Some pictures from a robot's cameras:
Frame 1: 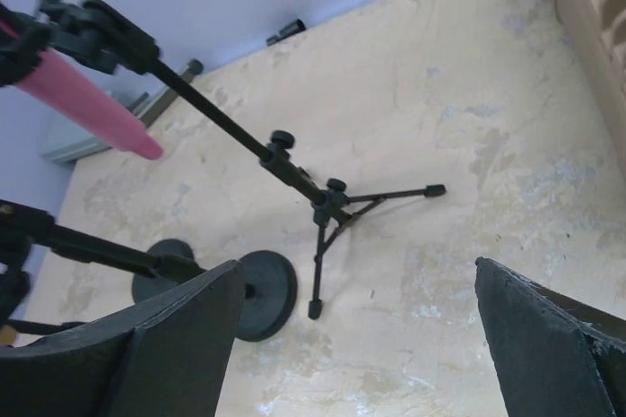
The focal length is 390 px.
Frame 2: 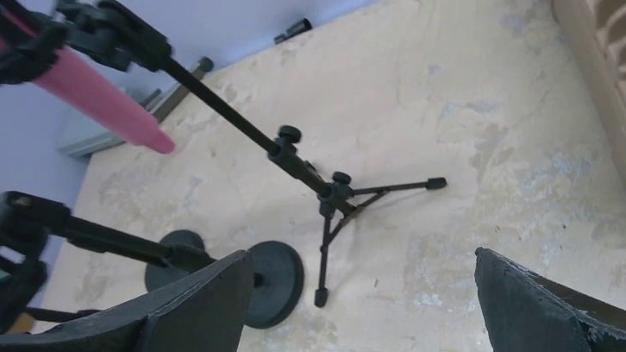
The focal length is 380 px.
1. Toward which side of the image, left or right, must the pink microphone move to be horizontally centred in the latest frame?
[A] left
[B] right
[B] right
